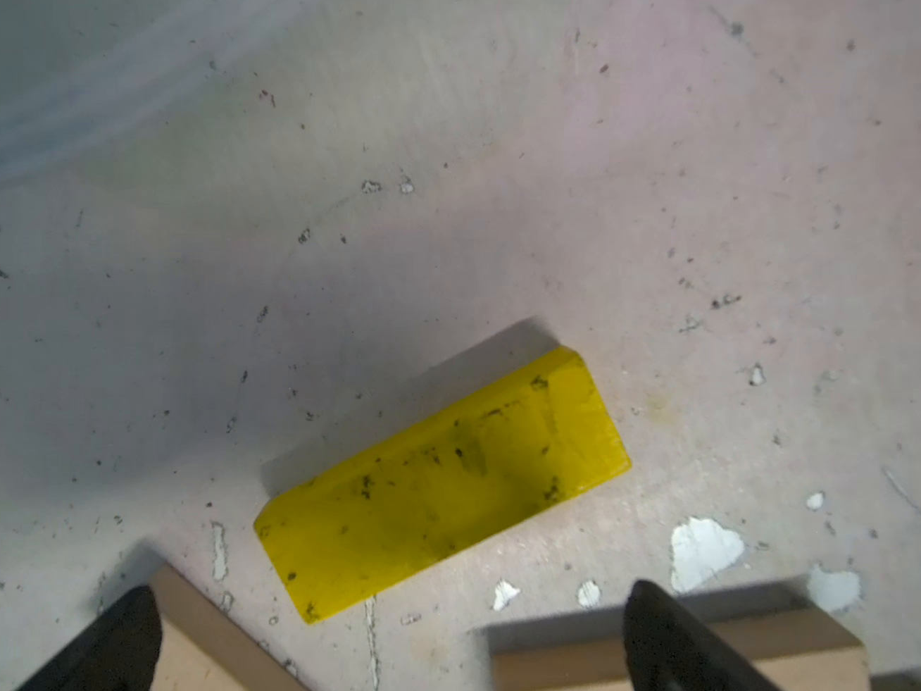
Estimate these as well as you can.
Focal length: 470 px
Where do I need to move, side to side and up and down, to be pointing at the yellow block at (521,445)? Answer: 0.031 meters right / 0.012 meters up.
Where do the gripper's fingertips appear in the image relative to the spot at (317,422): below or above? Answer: Below.
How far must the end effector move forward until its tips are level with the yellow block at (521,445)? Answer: Around 0.027 meters.
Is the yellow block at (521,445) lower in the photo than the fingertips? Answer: No.
